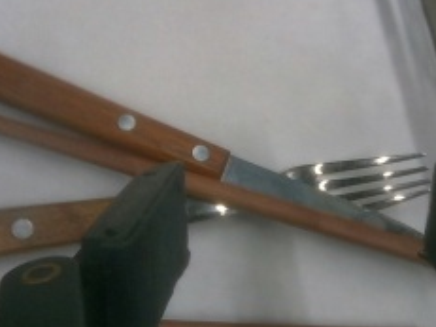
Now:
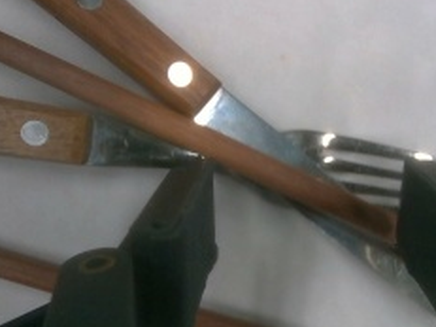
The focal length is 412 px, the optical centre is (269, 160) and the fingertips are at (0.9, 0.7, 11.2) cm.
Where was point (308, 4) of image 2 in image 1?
[272, 81]
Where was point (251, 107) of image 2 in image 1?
[256, 162]
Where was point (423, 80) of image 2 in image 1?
[369, 107]
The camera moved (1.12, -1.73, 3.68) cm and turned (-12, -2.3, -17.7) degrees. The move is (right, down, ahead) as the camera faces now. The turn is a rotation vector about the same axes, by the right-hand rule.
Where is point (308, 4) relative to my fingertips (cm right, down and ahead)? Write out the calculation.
In image 1: (272, 81)
Lens distortion: small
Corrected for the turn = (272, 81) rotated by (12, 2.3, 17.7) degrees = (328, -5)
Parallax in x = 328 - 308 = 20 px
Pixels from centre = 328 - 269 = 59 px
Depth = (focal length * move right - pixels from centre * move ahead) / parallax = (412 * 1.12 - 59 * 3.68) / 20 = (461.44 - 217.12) / 20 = 244.32 / 20 = 12.2 cm
Right of the camera = (x - centre x) * depth / focal length = (308 - 269) * 12.2 / 412 = 1.2 cm
Down from the camera = (y - centre y) * depth / focal length = (4 - 160) * 12.2 / 412 = -4.6 cm
Offset = (right, down, depth) - fingertips = (1.2, -4.6, 12.2) - (0.9, 0.7, 11.2) = (0.3, -5.3, 1.0) cm
If I closed now, would that point be between the fingertips? no
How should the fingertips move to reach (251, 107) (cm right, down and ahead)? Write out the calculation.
In image 1: (256, 162)
Lens distortion: small
Corrected for the turn = (256, 162) rotated by (12, 2.3, 17.7) degrees = (286, 74)
Parallax in x = 286 - 251 = 35 px
Pixels from centre = 286 - 269 = 17 px
Depth = (focal length * move right - pixels from centre * move ahead) / parallax = (412 * 1.12 - 17 * 3.68) / 35 = (461.44 - 62.56) / 35 = 398.88 / 35 = 11.4 cm
Right of the camera = (x - centre x) * depth / focal length = (251 - 269) * 11.4 / 412 = -0.5 cm
Down from the camera = (y - centre y) * depth / focal length = (107 - 160) * 11.4 / 412 = -1.5 cm
Offset = (right, down, depth) - fingertips = (-0.5, -1.5, 11.4) - (0.9, 0.7, 11.2) = (-1.4, -2.2, 0.2) cm
If I closed now, would that point be between the fingertips? no
